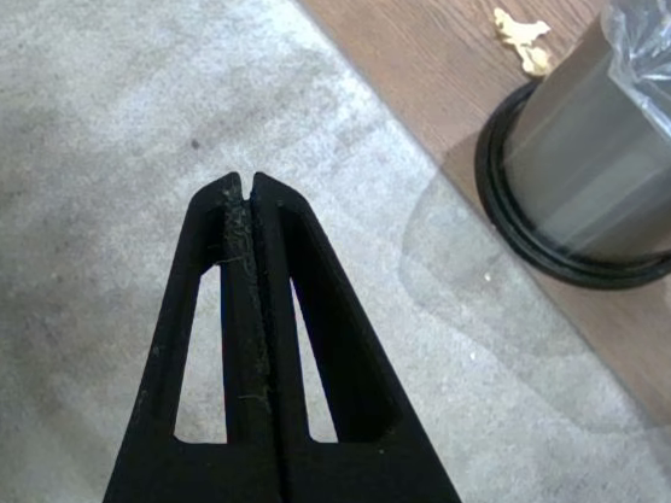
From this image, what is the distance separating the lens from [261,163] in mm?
817

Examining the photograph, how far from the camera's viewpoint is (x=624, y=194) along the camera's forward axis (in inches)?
27.49

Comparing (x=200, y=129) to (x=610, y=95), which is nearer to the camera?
(x=610, y=95)

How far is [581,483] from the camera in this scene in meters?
0.757

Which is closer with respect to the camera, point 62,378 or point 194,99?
point 62,378

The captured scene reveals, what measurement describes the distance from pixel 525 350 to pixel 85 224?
1.444ft

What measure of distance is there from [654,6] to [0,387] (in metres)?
0.597

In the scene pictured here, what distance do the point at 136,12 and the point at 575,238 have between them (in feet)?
1.654

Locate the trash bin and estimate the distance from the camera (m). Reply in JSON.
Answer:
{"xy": [614, 171], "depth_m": 0.686}

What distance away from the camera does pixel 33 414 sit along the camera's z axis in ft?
2.248

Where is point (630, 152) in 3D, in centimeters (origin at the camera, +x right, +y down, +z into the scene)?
(22.1, -7.6, 65.7)

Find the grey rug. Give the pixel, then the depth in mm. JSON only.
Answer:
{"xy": [129, 39], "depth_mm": 828}

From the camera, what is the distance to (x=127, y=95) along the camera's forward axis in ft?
2.644

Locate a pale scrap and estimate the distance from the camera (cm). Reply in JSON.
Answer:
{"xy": [524, 39], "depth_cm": 91.0}

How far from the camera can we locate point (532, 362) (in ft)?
2.581

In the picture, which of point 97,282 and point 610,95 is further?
point 97,282

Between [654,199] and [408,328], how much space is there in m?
0.235

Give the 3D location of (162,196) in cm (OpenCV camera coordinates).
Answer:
(-17.5, -5.4, 77.6)

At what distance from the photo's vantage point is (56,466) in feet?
2.218

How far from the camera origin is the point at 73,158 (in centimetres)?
77.2
